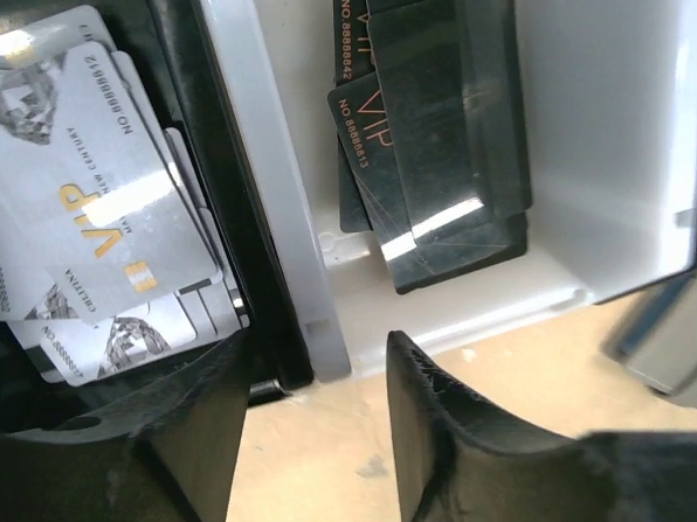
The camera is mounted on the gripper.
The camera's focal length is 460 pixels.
- lens-to-point (75, 51) distance: 0.139 meters
- shallower of point (297, 375) and point (43, 296): Point (297, 375)
- point (43, 296) ↔ point (170, 315) distance: 0.043 meters
- spatial distance point (75, 51) to point (392, 234): 0.122 meters
